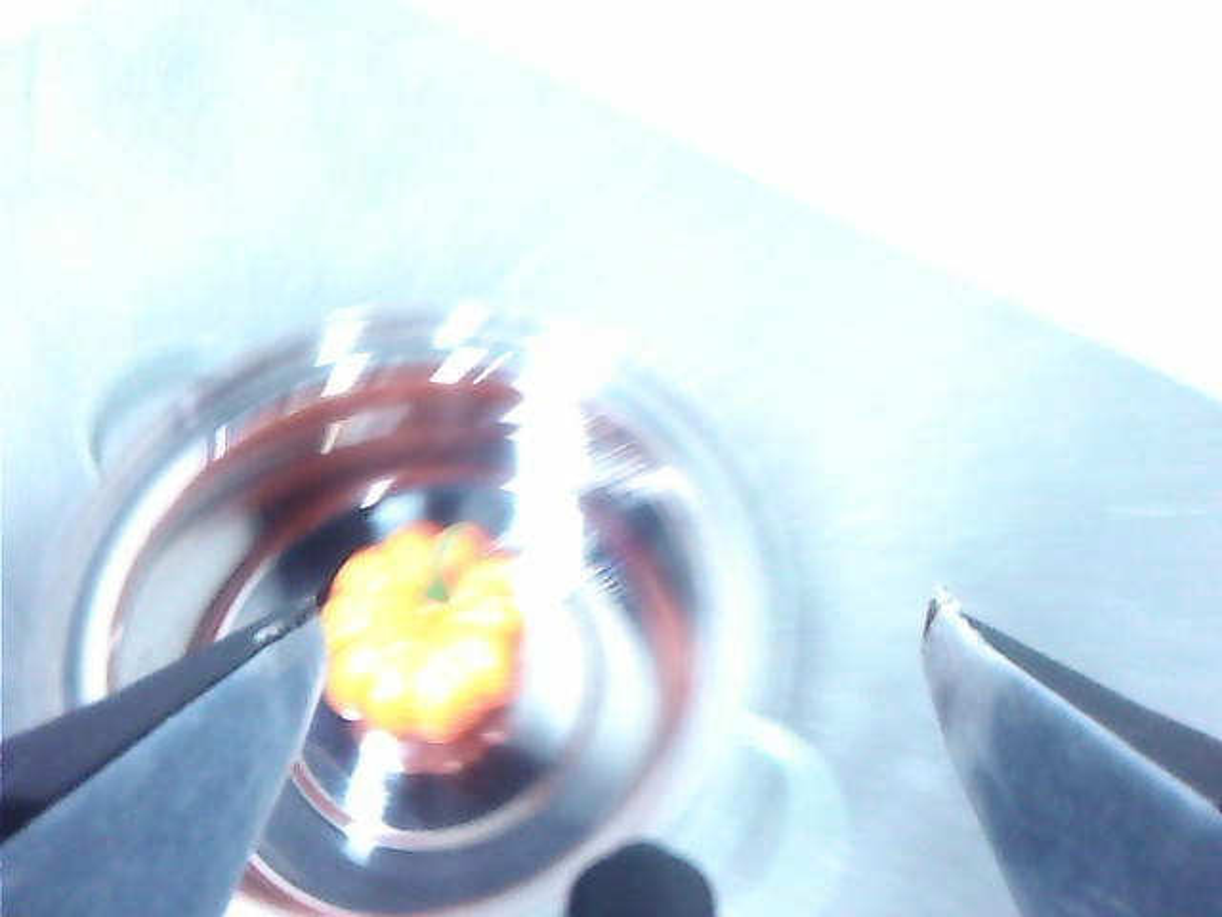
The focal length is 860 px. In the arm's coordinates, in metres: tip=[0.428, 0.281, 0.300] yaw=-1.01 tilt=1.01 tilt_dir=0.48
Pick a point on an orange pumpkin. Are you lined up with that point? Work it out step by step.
Orange pumpkin: pixel (424, 633)
Going straight down, the gripper lands at: (541, 862)
Error right in the image ≈ -0.047 m
Error up in the image ≈ 0.071 m
Image right, in the arm's axes = (cos(yaw), sin(yaw)) = (cos(-1.01), sin(-1.01)) = (0.532, -0.847)
Image up, in the arm's axes = (-sin(yaw), cos(yaw)) = (0.847, 0.532)
Move = error right * image right + error up * image up = -0.047 * (0.532, -0.847) + 0.071 * (0.847, 0.532) = (0.035, 0.078) m
Target = tip + move = (0.428, 0.281) + (0.035, 0.078) = (0.463, 0.359) m
Length of the move = sqrt(0.035^2 + 0.078^2) = 0.085 m
Lined up (within 0.02 m)? 0.085 >= 0.02, so no
